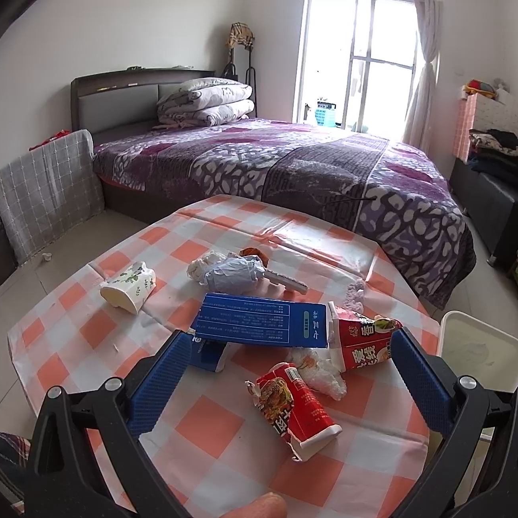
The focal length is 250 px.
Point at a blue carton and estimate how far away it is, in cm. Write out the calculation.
Pixel: (252, 320)
Opposite edges: (197, 315), (326, 328)
Apparent size = sqrt((326 - 197)^2 + (328 - 315)^2) = 130 px
True size: about 14.7 cm
Depth = focal length * true size / apparent size = 250 * 14.7 / 130 = 28.3 cm
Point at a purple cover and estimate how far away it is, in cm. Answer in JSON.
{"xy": [380, 189], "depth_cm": 55.5}
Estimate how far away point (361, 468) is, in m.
0.176
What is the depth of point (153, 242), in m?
0.444
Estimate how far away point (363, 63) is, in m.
1.825
